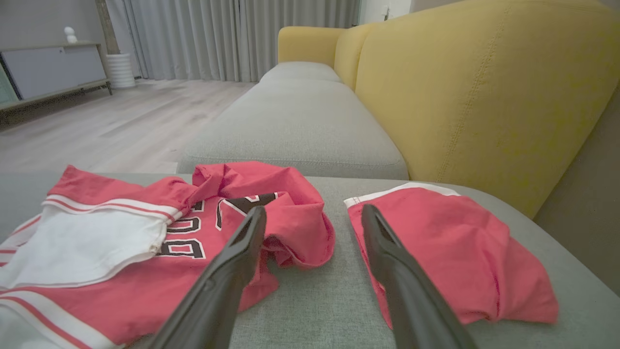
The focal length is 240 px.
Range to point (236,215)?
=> It's roughly 22.5 cm from the lens.
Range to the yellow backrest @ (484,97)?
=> It's roughly 42.5 cm from the lens.
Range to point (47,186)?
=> It's roughly 33.2 cm from the lens.
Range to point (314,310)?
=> It's roughly 19.1 cm from the lens.
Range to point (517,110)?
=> It's roughly 42.4 cm from the lens.
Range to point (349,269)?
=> It's roughly 22.7 cm from the lens.
